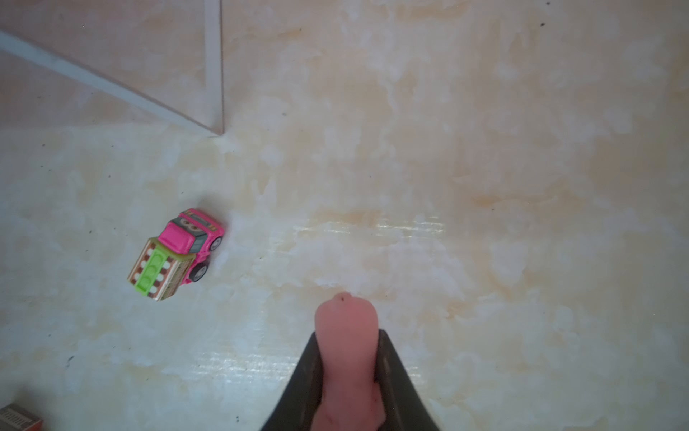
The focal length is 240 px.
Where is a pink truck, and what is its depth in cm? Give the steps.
Location: (170, 264)
Opposite edges: (148, 240), (205, 271)
Size in the image = sqrt((205 - 148)^2 + (271 - 240)^2) = 65 px
Real size ≈ 4.0 cm
Depth = focal length * real size / size in the image = 240 * 4.0 / 65 = 14.8 cm
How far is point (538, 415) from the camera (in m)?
0.165
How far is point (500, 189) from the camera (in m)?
0.168
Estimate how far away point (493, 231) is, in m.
0.168
